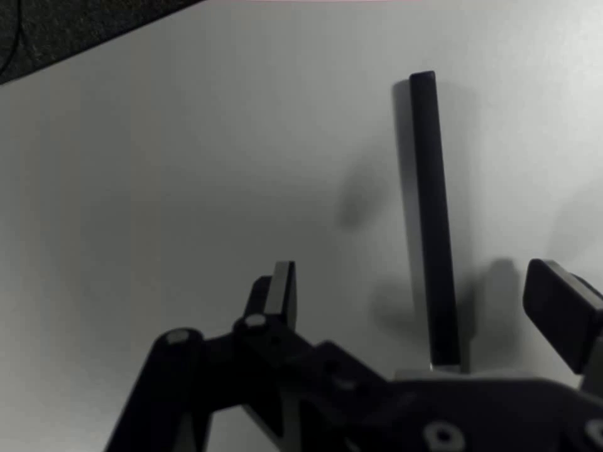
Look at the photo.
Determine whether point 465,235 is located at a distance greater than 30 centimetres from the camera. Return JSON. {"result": false}
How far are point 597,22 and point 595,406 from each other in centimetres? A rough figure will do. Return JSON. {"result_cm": 14}
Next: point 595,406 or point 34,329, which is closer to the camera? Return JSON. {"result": "point 595,406"}
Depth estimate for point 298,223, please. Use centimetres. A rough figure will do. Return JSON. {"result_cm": 19}
